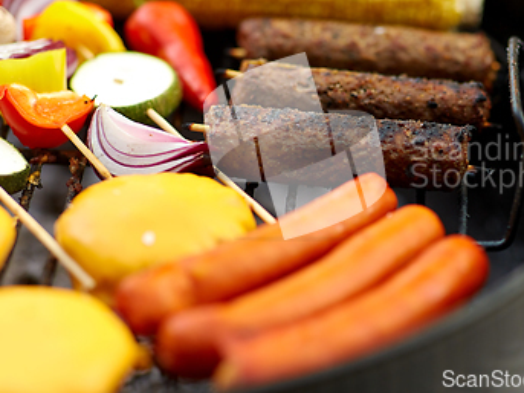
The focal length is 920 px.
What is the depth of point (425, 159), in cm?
34.9
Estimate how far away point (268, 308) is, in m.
0.281
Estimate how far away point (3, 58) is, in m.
0.371
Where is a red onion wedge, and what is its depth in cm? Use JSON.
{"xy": [139, 146], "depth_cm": 35.2}
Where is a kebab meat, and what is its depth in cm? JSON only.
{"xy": [330, 136], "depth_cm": 35.1}
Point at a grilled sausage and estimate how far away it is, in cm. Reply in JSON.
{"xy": [297, 291], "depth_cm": 28.7}
